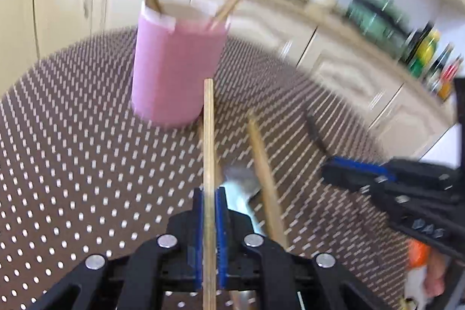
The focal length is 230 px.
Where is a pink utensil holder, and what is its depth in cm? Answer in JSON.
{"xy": [178, 51], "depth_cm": 15.5}
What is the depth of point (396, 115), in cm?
67.7
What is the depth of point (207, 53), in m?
0.163
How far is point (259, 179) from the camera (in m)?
0.208
